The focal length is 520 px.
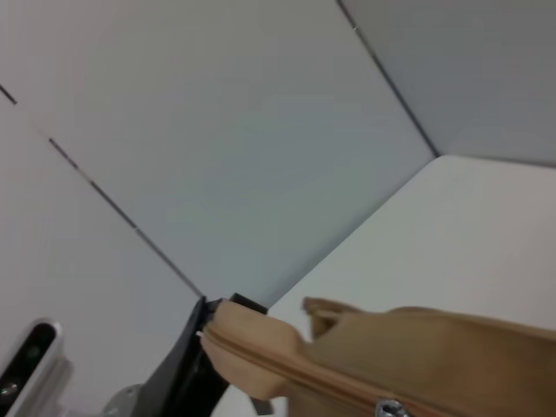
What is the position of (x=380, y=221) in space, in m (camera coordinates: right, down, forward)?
(0.139, 0.018, 0.754)

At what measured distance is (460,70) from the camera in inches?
24.92

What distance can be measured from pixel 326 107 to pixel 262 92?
3.82 inches

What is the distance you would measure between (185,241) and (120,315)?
13.8cm

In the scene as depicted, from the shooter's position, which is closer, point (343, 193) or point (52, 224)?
point (52, 224)

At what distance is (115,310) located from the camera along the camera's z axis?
745mm

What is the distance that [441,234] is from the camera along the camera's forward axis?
2.078 ft

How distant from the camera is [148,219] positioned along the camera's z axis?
2.399 feet

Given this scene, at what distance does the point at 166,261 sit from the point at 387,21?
44.3cm

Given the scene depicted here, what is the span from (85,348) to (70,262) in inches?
5.00

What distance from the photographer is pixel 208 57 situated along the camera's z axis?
70.7cm

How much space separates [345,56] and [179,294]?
0.421 meters

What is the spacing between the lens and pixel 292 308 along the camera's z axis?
72.5cm

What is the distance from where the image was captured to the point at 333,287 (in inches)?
27.56

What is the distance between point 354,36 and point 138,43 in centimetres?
30.0

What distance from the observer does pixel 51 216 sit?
2.281 ft

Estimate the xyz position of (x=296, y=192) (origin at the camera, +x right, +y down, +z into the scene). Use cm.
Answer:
(1.9, -2.6, 78.2)

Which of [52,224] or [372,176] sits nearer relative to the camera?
[52,224]

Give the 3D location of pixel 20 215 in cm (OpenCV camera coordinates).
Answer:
(-34.0, 0.8, 68.4)

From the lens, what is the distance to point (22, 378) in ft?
1.118
